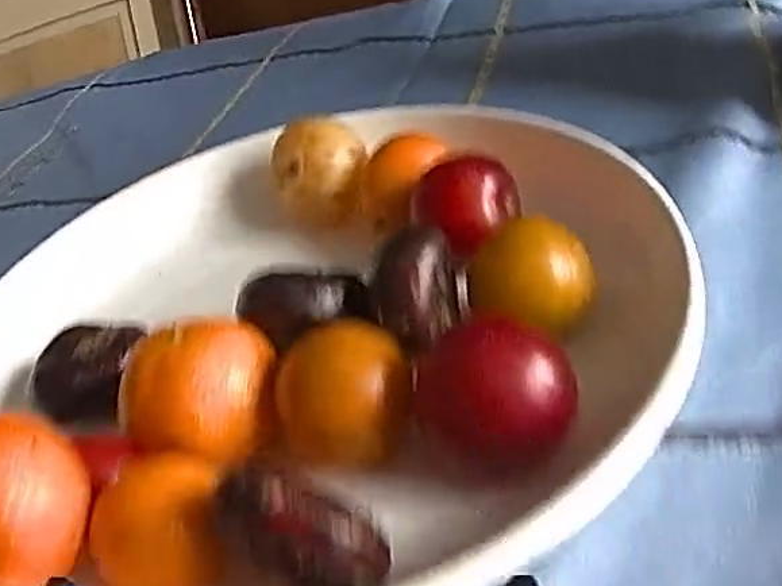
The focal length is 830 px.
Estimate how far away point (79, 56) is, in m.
1.19
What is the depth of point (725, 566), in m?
0.18
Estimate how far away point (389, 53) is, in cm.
48.4
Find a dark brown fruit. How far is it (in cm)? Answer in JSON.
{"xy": [301, 532], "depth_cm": 16.9}
